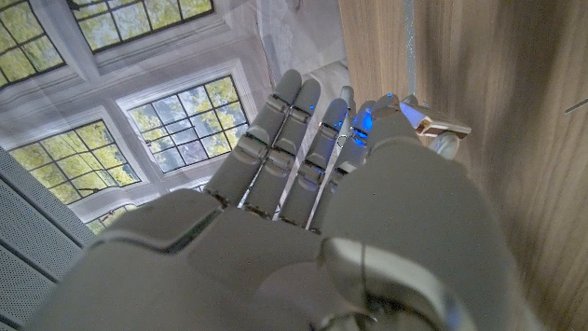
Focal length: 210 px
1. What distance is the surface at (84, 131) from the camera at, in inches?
20.9 in
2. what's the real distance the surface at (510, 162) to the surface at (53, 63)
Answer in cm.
81.5 cm
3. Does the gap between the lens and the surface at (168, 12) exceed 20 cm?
yes
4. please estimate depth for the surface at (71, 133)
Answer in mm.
533 mm
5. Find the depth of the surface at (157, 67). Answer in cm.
48.2 cm
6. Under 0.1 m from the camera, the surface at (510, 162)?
no
